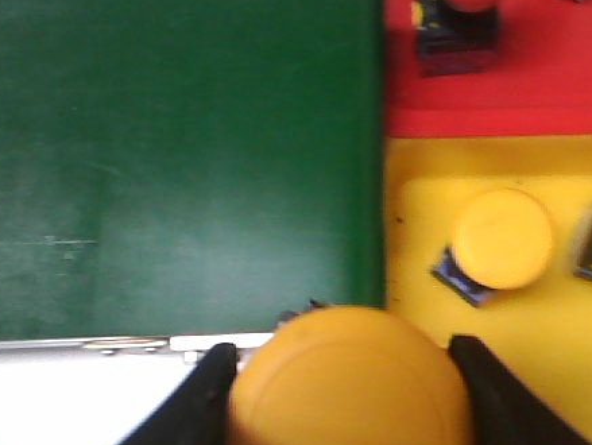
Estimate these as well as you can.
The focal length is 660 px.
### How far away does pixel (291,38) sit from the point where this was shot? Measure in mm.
~267 mm

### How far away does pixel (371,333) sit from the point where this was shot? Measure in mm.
~96 mm

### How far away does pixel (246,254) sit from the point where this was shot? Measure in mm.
~251 mm

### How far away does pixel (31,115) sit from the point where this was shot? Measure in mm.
~271 mm

